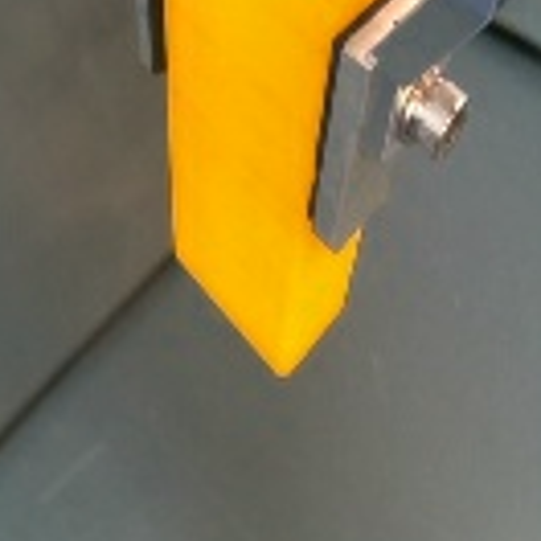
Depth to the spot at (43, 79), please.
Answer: Estimated at 245 millimeters.
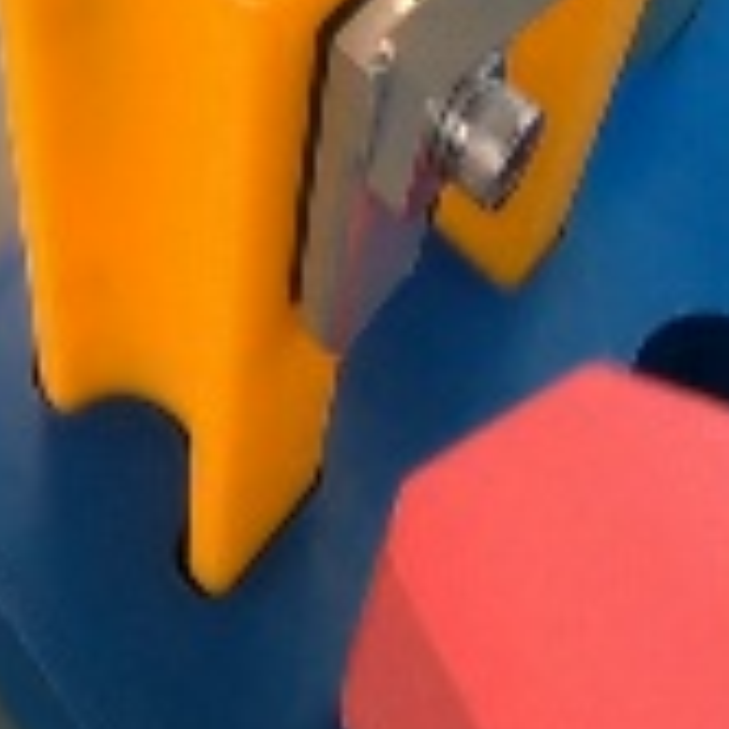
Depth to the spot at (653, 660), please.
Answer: Estimated at 128 millimeters.
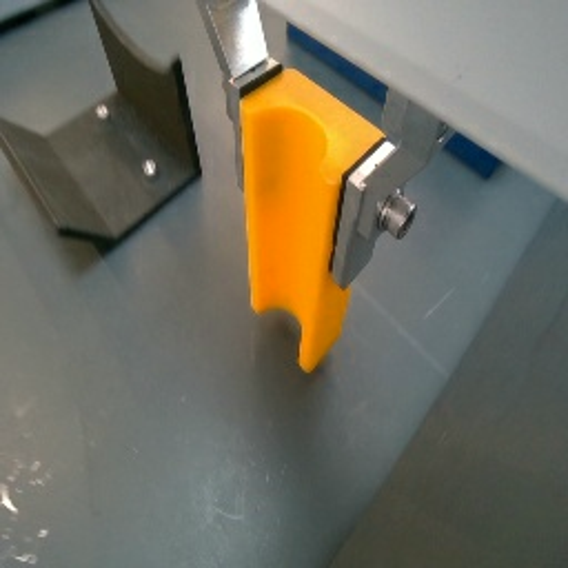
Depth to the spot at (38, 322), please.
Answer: Estimated at 224 millimeters.
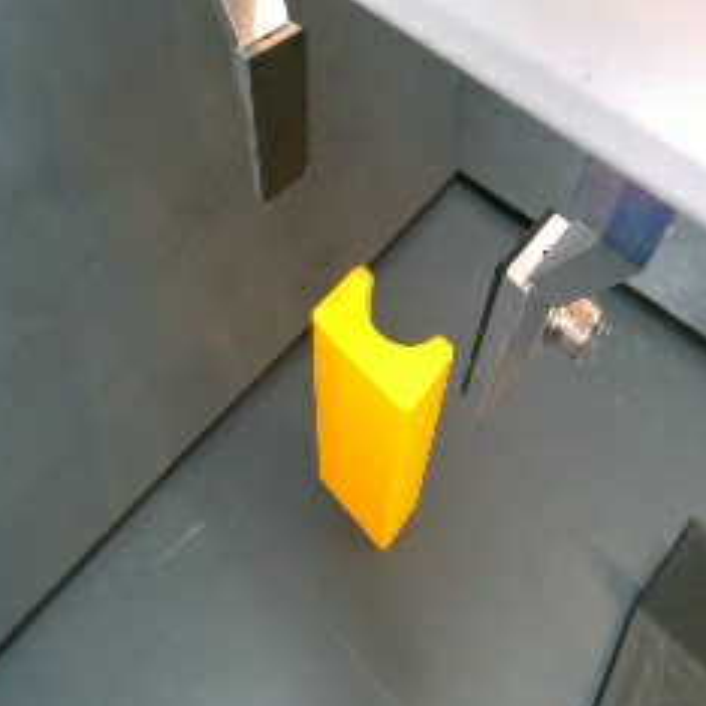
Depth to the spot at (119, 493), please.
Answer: Estimated at 234 millimeters.
